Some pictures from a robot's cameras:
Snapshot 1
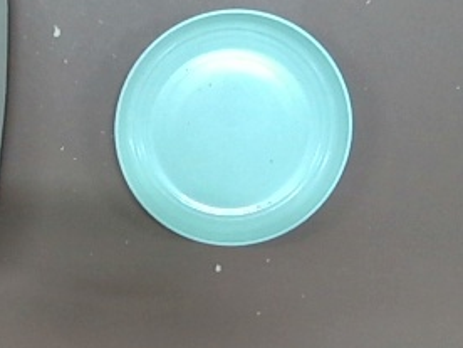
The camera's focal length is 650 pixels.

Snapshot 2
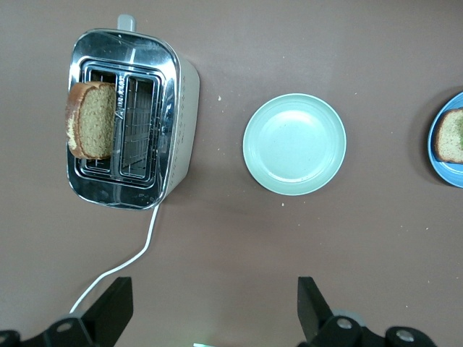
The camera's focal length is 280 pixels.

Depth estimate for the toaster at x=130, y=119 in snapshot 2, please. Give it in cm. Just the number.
40.2
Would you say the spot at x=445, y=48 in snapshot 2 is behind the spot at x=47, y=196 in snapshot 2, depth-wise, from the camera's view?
No
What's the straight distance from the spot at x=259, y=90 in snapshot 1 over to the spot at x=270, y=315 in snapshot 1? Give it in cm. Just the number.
20.8
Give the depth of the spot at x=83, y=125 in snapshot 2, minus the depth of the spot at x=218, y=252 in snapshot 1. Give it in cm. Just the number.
-24.3
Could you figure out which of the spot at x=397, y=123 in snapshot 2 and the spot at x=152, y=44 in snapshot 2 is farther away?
spot at x=397, y=123 in snapshot 2
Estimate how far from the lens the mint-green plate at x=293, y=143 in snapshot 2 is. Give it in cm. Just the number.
55.9
